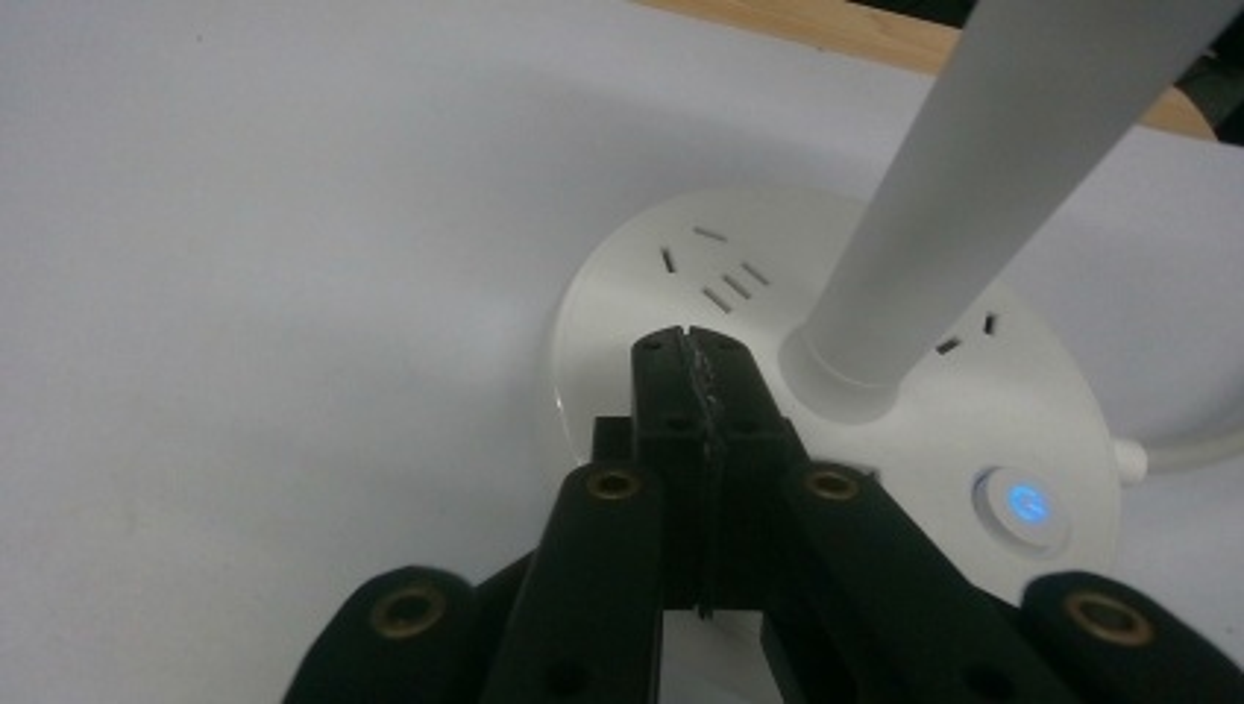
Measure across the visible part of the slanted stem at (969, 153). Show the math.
Real span: about 2.3 cm
Endpoints: (920, 109), (1047, 222)
Apparent span = sqrt((1047 - 920)^2 + (222 - 109)^2) = 170 px
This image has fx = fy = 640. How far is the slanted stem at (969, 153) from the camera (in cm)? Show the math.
Depth = focal length * real span / apparent span = 640 * 2.3 / 170 = 8.7 cm
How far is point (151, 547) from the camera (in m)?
0.121
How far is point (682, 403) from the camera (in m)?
0.085
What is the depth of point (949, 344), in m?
0.137
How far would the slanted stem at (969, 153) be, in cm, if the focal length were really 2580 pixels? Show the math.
Depth = focal length * real span / apparent span = 2580 * 2.3 / 170 = 34.9 cm
